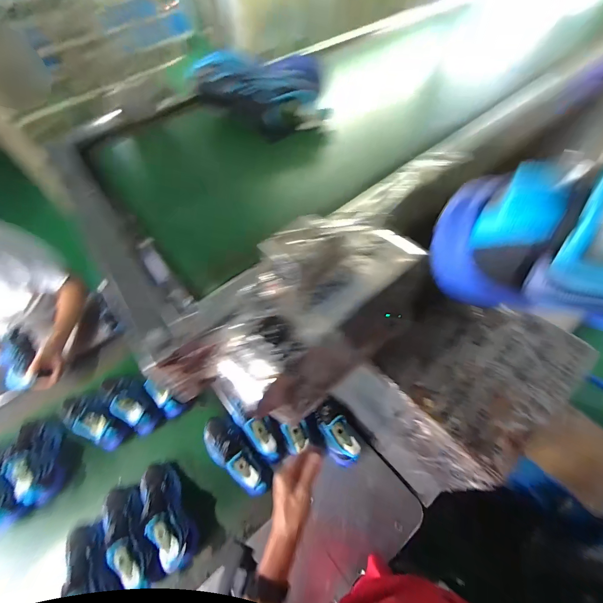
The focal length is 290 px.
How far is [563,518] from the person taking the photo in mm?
984

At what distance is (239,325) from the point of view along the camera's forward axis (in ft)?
0.97

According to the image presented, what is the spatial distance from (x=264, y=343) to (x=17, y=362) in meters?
1.01

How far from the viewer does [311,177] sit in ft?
2.29

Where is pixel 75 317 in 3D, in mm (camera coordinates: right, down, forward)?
(-795, 55, 1038)

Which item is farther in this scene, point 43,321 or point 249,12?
point 43,321

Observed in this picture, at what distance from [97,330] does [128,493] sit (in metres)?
0.61

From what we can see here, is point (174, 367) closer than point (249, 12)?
Yes

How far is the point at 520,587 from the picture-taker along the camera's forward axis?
1043 mm

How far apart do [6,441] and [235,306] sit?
39.20 inches

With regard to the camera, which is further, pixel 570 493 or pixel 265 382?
pixel 570 493

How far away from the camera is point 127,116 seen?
55.5cm

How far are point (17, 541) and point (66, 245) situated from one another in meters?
0.93

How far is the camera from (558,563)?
0.97 meters

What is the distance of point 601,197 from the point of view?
0.336ft

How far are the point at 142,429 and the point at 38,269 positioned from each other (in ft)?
2.13

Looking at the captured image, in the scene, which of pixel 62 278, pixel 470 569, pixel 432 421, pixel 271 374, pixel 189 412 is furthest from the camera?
pixel 470 569

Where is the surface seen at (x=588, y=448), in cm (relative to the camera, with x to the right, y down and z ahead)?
(96.3, 49.4, 98.7)

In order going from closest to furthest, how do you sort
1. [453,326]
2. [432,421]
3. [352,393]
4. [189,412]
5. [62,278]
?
[432,421] → [453,326] → [352,393] → [189,412] → [62,278]

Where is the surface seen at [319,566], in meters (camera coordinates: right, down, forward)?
(0.042, 0.609, 0.677)

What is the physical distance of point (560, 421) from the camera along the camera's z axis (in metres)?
1.08

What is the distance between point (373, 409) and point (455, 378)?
9.29 inches

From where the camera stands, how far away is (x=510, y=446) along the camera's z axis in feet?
1.39
